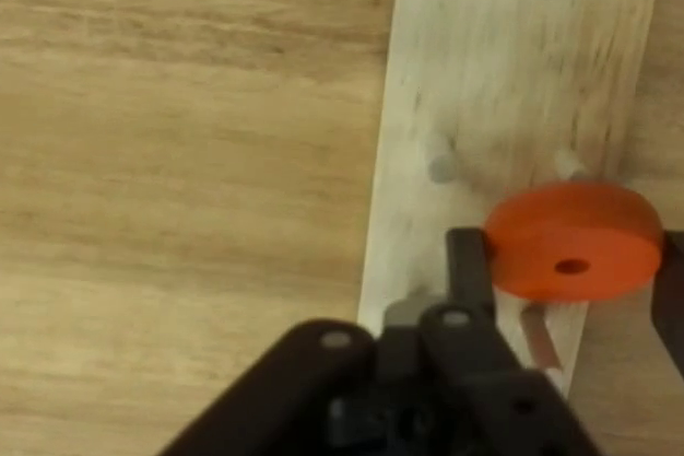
1. Does the disk at pixel <573, 223> stay within the width that fits between gripper fingers opened to 2 cm?
no
2. Identify the direction, left or right, in which the disk at pixel <573, 223> must move to be horizontally centred in the picture.
left
